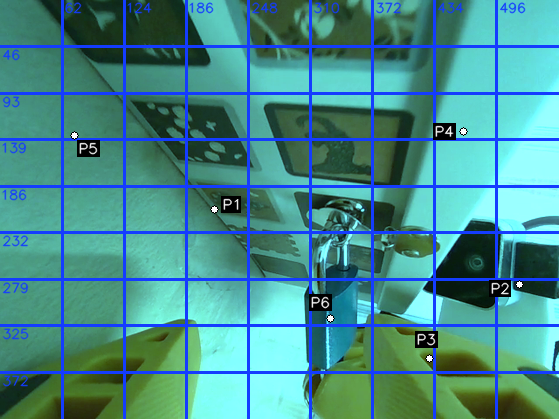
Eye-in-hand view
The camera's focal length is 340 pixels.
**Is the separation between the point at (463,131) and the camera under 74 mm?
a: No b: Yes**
b: Yes

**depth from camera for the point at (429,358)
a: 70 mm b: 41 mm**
a: 70 mm

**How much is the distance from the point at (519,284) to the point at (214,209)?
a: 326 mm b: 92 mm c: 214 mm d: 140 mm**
d: 140 mm

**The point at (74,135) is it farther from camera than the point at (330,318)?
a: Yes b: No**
b: No

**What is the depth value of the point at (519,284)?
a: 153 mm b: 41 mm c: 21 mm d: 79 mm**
a: 153 mm

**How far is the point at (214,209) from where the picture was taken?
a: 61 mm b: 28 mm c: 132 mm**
c: 132 mm

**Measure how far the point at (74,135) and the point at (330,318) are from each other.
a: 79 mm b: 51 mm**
a: 79 mm

